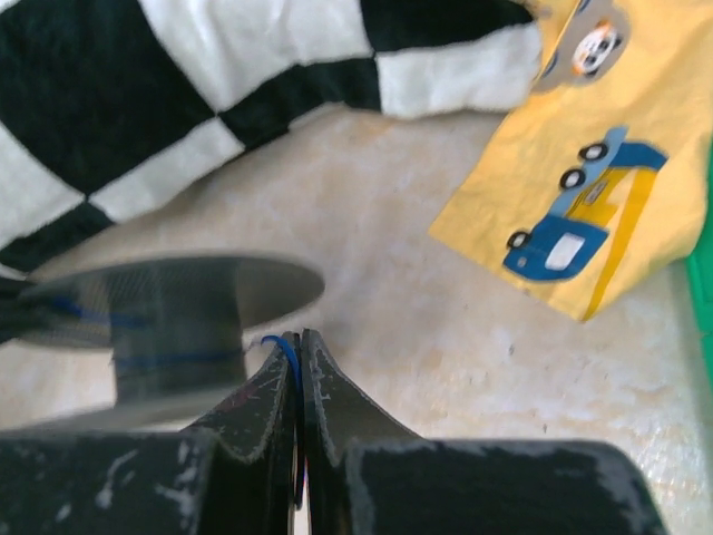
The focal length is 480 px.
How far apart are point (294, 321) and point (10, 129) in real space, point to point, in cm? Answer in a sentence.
From point (294, 321) to point (10, 129) it is 27.7 centimetres.
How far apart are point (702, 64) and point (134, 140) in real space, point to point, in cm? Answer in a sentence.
From point (702, 64) to point (134, 140) it is 39.2 centimetres.
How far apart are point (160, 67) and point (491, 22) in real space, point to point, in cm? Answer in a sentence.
From point (160, 67) to point (491, 22) it is 23.2 centimetres.
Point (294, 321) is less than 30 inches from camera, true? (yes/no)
Yes
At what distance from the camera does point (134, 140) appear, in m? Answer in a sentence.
Point (134, 140) has a depth from the camera of 0.372 metres.
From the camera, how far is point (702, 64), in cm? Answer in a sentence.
The distance between the lens and point (702, 64) is 30.8 centimetres.
